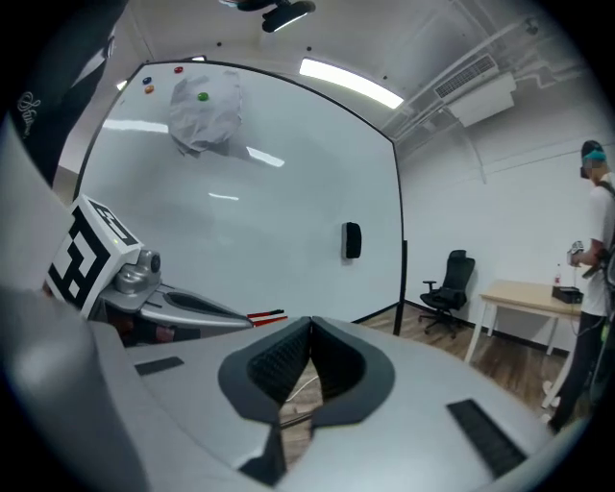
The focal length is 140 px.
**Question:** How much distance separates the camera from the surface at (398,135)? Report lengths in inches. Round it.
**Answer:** 80 inches

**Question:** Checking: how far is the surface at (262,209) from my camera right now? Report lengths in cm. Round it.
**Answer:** 34 centimeters

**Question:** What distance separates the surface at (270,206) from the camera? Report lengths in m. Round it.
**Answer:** 0.35 meters

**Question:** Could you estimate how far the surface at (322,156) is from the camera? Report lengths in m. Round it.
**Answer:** 0.43 meters

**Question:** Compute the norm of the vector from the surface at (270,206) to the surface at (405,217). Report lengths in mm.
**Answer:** 2977 millimeters

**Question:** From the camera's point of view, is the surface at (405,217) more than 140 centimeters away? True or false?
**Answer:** true

